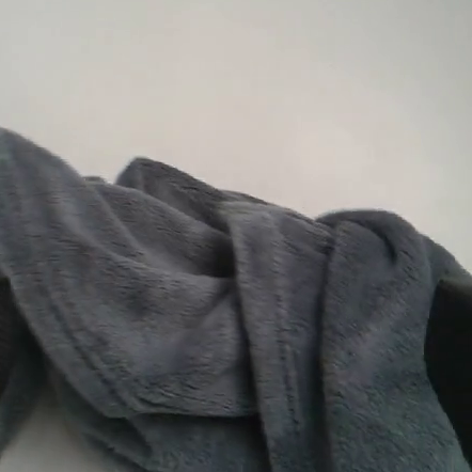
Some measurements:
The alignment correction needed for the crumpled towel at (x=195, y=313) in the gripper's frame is 0.9 cm left and 6.0 cm down.
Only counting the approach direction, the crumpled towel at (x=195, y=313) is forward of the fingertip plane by 10.4 cm.
